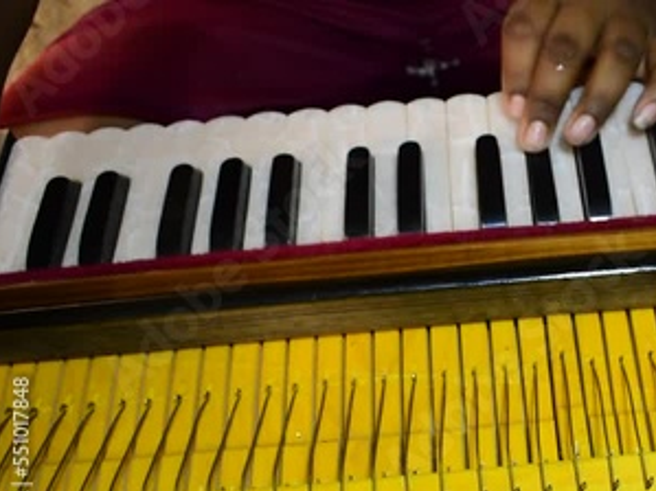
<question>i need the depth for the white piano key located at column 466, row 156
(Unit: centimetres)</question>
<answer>Depth: 97.6 cm.</answer>
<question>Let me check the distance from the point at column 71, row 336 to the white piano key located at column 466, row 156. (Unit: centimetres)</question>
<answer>About 24.3 cm, straight-line.</answer>
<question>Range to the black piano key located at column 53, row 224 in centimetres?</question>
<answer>Its depth is about 94.8 cm.</answer>
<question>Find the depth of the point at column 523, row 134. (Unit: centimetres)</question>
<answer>It's 96.3 cm away.</answer>
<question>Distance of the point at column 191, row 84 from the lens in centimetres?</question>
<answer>110.1 cm or so.</answer>
